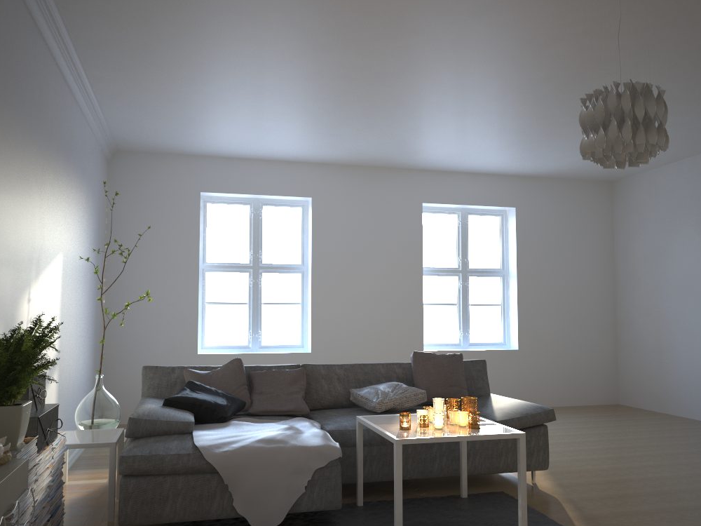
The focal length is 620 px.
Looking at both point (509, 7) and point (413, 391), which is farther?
point (413, 391)

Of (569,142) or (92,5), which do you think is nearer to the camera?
(92,5)

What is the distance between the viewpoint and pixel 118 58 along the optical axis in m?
4.16

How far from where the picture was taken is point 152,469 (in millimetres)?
2939

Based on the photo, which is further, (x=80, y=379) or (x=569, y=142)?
(x=569, y=142)

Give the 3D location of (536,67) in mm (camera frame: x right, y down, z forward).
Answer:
(1282, -1344, 4300)

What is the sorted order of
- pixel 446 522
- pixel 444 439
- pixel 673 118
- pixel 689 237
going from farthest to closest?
pixel 689 237 > pixel 673 118 > pixel 446 522 > pixel 444 439

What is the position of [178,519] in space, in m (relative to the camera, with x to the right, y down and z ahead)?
(-0.82, 1.22, 2.95)

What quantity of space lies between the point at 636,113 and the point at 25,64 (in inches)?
117

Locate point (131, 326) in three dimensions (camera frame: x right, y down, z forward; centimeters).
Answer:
(-223, 65, 634)

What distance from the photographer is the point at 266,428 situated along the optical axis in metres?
3.45

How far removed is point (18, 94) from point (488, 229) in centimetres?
571

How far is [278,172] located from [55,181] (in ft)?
10.2

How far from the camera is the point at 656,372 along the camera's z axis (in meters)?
7.07

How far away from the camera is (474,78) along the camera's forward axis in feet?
14.8

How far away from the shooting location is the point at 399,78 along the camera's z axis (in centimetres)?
450

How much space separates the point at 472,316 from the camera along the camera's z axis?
24.8 ft

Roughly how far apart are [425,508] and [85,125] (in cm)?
392

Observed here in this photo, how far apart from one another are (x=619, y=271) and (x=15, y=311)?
269 inches

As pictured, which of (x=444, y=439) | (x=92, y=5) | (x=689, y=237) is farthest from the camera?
(x=689, y=237)

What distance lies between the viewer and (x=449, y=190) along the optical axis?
7.35 metres

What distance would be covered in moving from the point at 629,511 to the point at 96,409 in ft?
10.4

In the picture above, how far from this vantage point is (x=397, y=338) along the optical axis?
7031 millimetres
